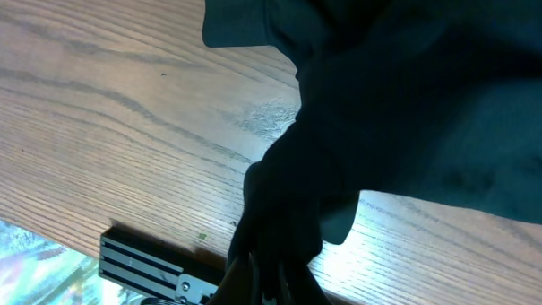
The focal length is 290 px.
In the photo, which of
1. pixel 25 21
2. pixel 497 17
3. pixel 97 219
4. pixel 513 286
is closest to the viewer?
pixel 497 17

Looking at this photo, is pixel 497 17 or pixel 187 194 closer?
pixel 497 17

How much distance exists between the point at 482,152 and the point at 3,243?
2.716 feet

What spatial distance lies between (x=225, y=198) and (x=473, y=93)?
230 millimetres

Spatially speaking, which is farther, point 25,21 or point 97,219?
point 97,219

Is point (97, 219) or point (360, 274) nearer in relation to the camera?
point (360, 274)

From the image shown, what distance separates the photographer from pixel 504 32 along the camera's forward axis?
0.200 m

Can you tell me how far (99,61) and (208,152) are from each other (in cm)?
14.2

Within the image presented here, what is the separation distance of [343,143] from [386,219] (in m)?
0.091

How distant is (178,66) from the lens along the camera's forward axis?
0.269 m

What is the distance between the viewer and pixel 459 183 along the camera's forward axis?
0.232 metres

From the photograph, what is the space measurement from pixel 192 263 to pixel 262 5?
266 mm

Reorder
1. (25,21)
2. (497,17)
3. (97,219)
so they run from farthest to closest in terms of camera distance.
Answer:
1. (97,219)
2. (25,21)
3. (497,17)

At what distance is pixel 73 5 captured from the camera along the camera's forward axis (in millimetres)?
276

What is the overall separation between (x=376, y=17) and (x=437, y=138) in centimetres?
10.3

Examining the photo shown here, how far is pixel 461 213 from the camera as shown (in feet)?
0.816

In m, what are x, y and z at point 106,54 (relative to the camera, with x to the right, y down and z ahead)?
(-0.163, -0.097, 0.282)

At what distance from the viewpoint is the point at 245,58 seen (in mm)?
254

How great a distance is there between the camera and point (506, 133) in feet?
0.694

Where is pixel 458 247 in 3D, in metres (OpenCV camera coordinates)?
(0.165, 0.084, 0.257)

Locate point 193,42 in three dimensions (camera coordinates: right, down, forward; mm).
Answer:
(-70, -99, 260)

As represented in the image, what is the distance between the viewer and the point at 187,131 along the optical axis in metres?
0.286

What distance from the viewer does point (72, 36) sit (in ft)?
0.935
